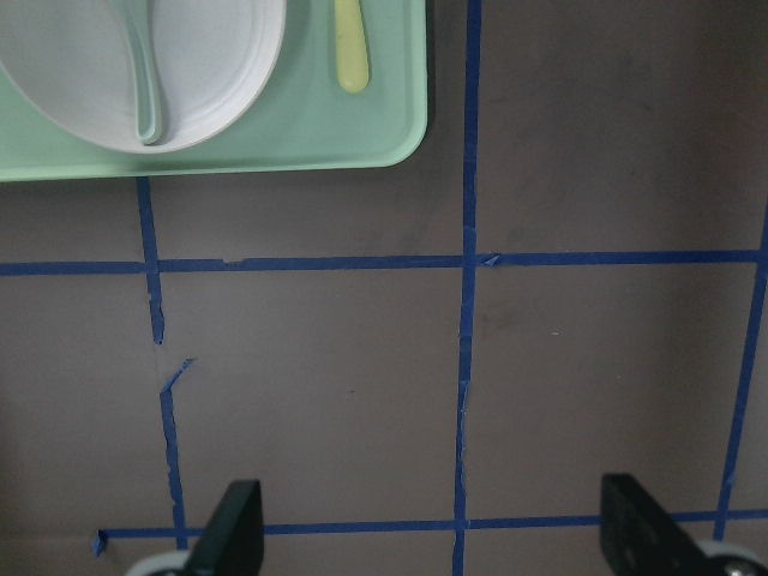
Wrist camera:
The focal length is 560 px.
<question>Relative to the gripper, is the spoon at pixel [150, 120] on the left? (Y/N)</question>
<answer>Y</answer>
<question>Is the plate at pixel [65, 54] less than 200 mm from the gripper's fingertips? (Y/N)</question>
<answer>N</answer>
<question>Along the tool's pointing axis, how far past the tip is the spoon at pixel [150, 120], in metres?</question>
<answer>Around 0.253 m to go.</answer>
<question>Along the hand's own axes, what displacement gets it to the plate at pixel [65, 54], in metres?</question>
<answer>Shift 0.235 m left, 0.196 m up and 0.240 m forward.</answer>
